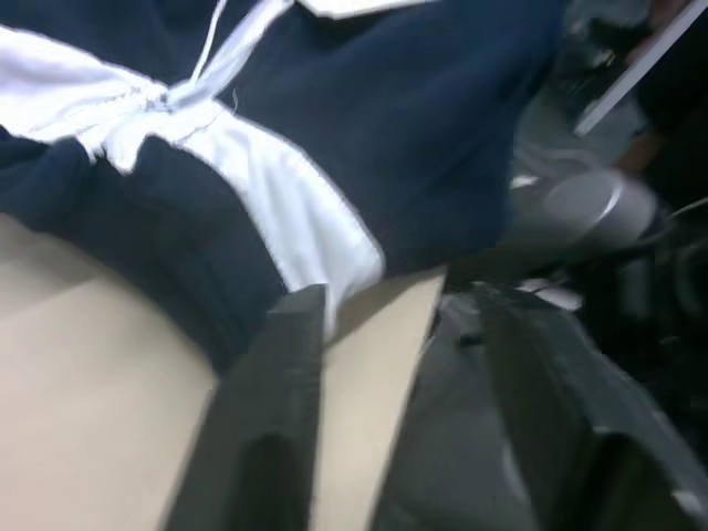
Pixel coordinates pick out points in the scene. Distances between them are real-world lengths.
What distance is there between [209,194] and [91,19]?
0.104 meters

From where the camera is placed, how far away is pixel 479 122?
207mm

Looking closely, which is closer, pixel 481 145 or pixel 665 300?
pixel 481 145

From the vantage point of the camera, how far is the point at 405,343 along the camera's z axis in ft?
0.539

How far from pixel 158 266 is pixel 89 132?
0.061 meters

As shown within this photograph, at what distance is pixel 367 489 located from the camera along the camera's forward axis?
135 mm

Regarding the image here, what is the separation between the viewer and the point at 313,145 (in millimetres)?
177

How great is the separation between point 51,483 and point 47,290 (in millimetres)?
57

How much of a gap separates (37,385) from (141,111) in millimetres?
107

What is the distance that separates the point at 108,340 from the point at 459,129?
0.540 feet

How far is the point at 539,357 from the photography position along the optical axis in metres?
0.068

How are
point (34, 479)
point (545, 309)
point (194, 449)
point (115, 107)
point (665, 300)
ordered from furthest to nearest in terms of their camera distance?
point (665, 300)
point (115, 107)
point (34, 479)
point (545, 309)
point (194, 449)

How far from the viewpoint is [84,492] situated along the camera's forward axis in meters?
0.115

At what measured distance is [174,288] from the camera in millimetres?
145

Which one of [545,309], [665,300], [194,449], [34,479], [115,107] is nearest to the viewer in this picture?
[194,449]

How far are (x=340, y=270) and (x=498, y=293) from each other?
3.15 inches

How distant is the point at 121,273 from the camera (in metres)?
0.145

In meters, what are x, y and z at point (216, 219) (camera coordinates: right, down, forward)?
(-0.047, -0.016, 0.149)

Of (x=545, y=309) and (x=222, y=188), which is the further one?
(x=222, y=188)

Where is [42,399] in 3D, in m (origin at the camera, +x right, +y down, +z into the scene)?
(-0.088, 0.038, 0.122)

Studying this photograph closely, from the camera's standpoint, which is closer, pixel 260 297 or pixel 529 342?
pixel 529 342

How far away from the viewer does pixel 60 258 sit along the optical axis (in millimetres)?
141

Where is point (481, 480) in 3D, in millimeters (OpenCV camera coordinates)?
(42, 71, 143)
